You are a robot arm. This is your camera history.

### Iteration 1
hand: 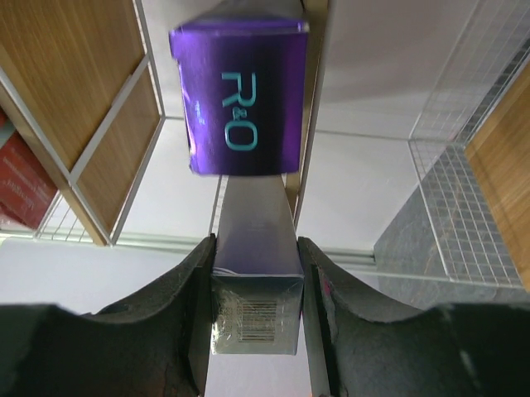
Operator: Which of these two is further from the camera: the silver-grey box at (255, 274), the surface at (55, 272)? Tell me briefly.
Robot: The more distant is the surface at (55, 272).
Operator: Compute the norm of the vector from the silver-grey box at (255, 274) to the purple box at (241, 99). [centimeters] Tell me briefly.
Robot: It comes to 5.9 centimeters.

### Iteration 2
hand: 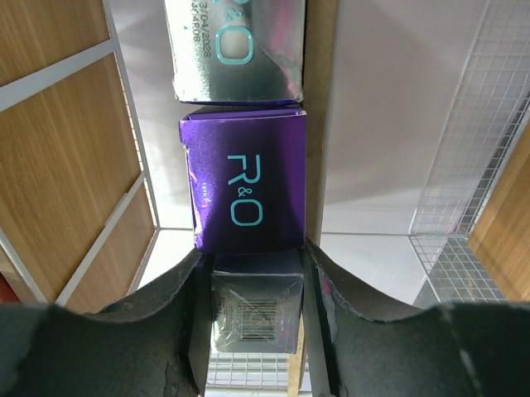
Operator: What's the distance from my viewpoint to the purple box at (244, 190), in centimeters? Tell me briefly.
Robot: Maybe 10.8 centimeters.

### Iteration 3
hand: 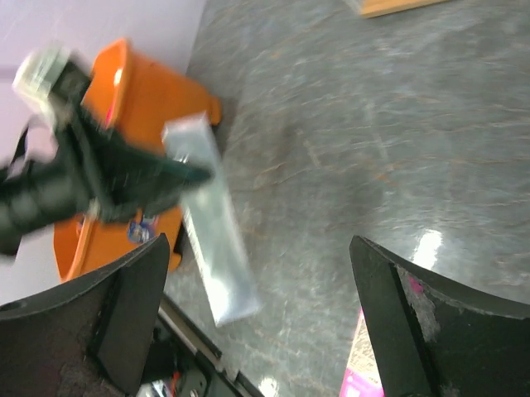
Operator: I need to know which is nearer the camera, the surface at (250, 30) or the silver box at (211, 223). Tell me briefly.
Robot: The silver box at (211, 223) is nearer the lens.
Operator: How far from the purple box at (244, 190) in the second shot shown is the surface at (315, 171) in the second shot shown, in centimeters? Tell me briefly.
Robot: Just about 3.3 centimeters.

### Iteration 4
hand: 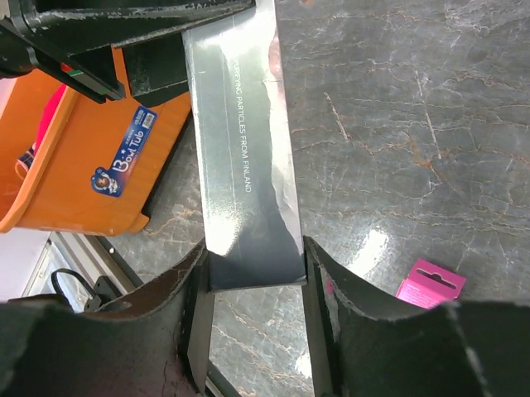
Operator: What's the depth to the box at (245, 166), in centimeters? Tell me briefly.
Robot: About 13.0 centimeters from the camera.
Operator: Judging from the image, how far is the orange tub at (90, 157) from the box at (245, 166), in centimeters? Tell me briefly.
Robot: Best guess: 31.1 centimeters.
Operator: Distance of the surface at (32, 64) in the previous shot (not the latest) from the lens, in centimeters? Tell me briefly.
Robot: Its depth is about 26.0 centimeters.

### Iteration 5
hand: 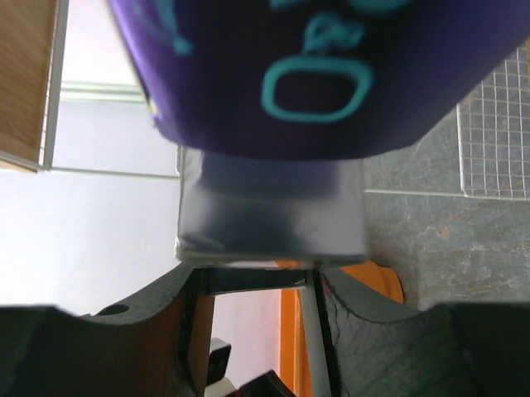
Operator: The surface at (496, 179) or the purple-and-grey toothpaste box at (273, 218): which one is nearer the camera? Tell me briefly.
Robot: The closer one is the purple-and-grey toothpaste box at (273, 218).
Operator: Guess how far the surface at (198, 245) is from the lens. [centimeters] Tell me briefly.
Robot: Around 7.5 centimeters.
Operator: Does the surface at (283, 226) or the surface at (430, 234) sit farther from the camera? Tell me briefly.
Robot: The surface at (430, 234), it's more distant.
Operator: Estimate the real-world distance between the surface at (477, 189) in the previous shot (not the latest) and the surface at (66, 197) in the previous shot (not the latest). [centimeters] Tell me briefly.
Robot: Approximately 42.0 centimeters.
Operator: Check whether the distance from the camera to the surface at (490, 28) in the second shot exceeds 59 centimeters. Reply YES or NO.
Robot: NO
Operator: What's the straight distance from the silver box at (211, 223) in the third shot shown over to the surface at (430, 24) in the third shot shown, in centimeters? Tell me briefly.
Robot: Best guess: 29.2 centimeters.
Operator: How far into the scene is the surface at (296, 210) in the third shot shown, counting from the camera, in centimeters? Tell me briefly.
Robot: I'd estimate 40.7 centimeters.
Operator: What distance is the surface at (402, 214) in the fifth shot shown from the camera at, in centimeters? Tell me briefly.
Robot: It's 51.2 centimeters away.
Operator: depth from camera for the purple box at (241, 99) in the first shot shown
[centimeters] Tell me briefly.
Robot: Roughly 9.7 centimeters from the viewpoint.
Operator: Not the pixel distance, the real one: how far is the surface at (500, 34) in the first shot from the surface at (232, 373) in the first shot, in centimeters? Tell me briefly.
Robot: It comes to 71.5 centimeters.
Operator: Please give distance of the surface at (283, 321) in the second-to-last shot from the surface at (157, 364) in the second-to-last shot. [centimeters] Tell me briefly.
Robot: About 29.7 centimeters apart.
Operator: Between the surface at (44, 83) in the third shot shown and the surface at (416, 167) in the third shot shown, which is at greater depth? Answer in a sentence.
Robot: The more distant is the surface at (416, 167) in the third shot shown.
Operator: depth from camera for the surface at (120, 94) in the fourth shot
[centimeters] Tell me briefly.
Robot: About 18.2 centimeters.
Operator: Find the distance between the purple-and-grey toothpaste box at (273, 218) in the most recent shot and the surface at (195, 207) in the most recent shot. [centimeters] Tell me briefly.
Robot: approx 1.9 centimeters
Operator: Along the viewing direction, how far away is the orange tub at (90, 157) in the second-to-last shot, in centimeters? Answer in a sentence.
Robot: The orange tub at (90, 157) in the second-to-last shot sits about 37.2 centimeters away.
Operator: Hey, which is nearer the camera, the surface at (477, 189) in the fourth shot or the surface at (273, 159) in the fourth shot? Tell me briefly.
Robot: the surface at (273, 159) in the fourth shot
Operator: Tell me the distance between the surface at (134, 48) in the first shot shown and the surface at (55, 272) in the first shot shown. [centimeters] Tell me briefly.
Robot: I'd say 68.2 centimeters.
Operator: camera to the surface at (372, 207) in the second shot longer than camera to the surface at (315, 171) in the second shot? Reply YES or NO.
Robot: YES
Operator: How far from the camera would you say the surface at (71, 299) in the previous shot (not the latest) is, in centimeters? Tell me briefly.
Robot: 54.9 centimeters, roughly.
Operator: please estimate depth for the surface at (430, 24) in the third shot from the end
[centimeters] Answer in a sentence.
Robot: The camera is 32.0 centimeters from the surface at (430, 24) in the third shot from the end.
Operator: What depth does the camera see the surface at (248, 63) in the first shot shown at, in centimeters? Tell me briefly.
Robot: 9.1 centimeters from the camera.
